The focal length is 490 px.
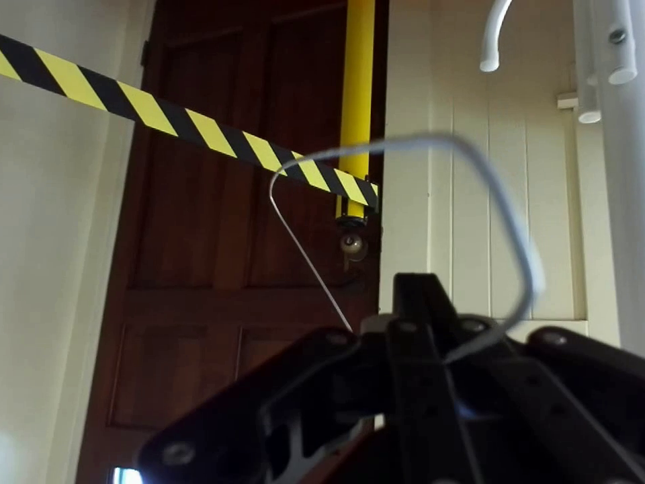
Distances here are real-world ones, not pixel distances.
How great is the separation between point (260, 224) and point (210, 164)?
0.940ft

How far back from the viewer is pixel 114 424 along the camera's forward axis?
1388 millimetres

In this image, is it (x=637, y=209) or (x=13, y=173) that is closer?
(x=637, y=209)

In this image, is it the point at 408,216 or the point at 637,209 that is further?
the point at 408,216

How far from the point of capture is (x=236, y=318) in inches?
52.19

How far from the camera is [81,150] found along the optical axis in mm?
1565

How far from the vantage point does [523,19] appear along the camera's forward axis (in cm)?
123.5

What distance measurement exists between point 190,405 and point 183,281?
344 mm

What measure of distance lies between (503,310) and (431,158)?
1.355ft

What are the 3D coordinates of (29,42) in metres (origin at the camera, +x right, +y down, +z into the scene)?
(-0.838, -0.570, 1.427)

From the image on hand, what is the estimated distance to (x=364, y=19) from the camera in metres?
1.15

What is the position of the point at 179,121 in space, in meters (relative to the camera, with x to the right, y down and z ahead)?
(-0.209, -0.176, 0.726)

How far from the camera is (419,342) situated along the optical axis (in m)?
0.12

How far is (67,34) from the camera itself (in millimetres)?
1550

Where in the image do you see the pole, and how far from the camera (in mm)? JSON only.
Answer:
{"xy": [641, 202], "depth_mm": 318}

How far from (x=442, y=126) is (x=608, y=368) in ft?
3.95

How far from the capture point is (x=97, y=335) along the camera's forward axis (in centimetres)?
147.4

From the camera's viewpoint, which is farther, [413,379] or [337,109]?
[337,109]

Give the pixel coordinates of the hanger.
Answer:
(517,231)
